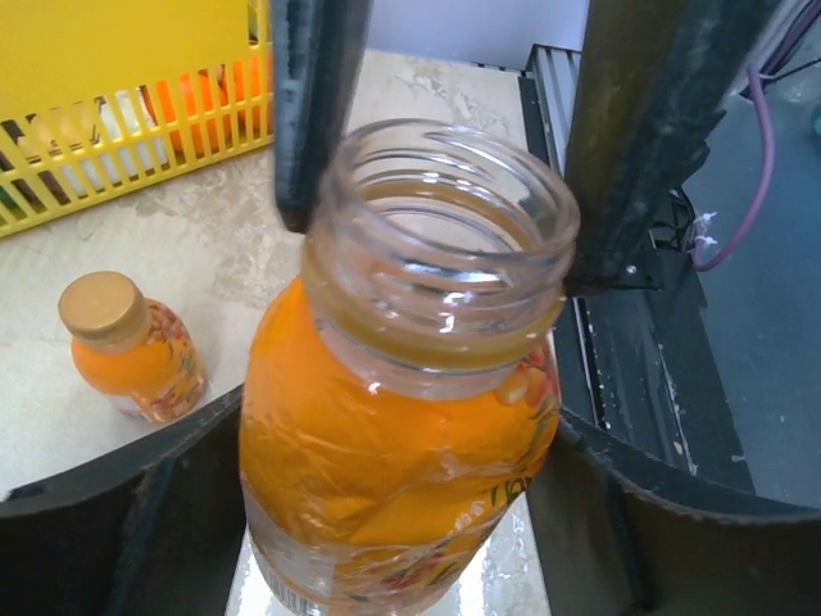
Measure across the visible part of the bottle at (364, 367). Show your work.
Real size ≈ 5.5 cm
Opposite edges: (250, 356), (557, 388)
Size in pixels = √((557 - 250)² + (388 - 356)²) = 309 px
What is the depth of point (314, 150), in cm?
6.2
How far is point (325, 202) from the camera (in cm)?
6.5
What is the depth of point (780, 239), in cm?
54.0
